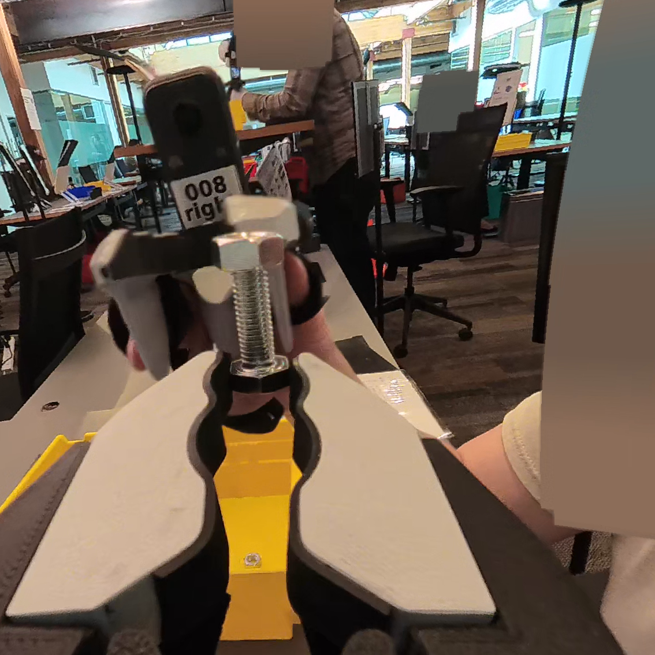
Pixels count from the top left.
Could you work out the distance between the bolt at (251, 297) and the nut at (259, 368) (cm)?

2 centimeters

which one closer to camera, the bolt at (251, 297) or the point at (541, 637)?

the point at (541, 637)

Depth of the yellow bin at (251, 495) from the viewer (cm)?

54 centimeters

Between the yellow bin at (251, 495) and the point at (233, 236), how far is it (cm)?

49 centimeters

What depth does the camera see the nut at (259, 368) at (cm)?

13 centimeters

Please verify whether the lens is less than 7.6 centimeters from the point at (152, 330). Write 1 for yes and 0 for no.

0

